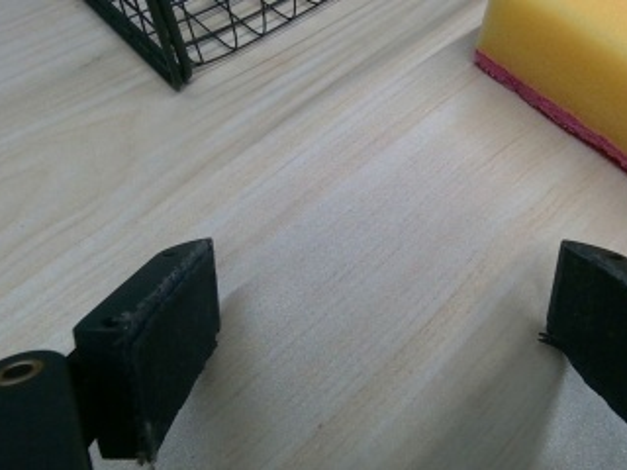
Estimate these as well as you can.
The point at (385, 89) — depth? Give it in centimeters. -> 14.2 cm
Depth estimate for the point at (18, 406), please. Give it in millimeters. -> 53 mm
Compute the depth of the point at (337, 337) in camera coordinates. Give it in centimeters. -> 10.4 cm
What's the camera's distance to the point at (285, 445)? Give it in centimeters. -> 9.4 cm
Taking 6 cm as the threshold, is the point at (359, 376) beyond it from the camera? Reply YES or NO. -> YES
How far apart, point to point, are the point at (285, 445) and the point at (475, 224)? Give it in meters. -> 0.075 m
